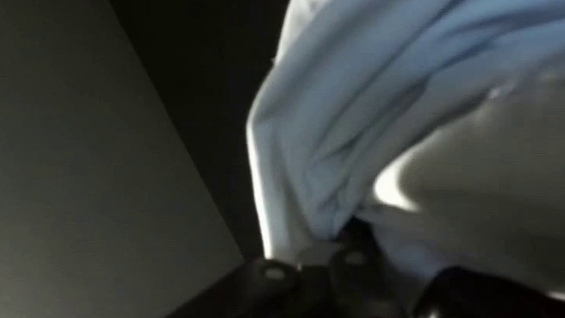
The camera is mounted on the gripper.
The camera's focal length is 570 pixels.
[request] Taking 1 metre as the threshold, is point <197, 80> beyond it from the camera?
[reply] yep
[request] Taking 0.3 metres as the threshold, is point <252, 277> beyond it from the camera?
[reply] nope
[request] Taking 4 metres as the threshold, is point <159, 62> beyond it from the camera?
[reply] nope
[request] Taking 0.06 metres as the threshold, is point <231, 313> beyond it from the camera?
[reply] yep
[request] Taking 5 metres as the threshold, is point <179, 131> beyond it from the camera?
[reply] nope
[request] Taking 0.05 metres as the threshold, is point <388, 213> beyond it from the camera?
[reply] yep
